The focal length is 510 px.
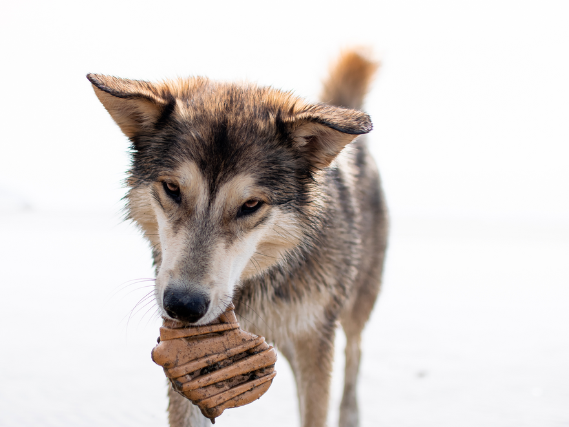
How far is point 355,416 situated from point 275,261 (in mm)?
1915

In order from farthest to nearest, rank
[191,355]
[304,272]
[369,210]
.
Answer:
[369,210]
[304,272]
[191,355]

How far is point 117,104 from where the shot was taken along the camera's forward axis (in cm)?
239

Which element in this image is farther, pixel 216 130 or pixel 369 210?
pixel 369 210

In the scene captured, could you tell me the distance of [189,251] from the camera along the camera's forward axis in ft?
6.69

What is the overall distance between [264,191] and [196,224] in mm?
352

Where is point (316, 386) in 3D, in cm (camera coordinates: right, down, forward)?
(19, 100, 295)

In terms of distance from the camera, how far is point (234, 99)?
2.58 meters

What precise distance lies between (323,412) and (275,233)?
121cm

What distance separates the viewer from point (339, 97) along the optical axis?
14.9 feet

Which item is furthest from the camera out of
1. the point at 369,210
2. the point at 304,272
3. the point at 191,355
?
the point at 369,210

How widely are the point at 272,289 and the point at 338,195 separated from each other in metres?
0.71

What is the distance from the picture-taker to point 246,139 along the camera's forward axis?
234cm

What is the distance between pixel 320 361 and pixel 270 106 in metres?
1.47

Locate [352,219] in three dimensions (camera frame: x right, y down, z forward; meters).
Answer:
(0.43, 0.04, 3.24)

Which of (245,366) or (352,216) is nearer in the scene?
(245,366)

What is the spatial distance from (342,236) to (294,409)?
5.99 feet

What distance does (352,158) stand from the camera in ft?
12.3

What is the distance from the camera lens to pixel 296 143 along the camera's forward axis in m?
2.49

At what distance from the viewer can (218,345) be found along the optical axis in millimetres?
2115

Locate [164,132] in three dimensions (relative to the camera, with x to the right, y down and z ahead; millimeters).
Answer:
(-577, -388, 2439)

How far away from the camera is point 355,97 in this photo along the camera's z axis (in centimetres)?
464

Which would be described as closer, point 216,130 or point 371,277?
point 216,130
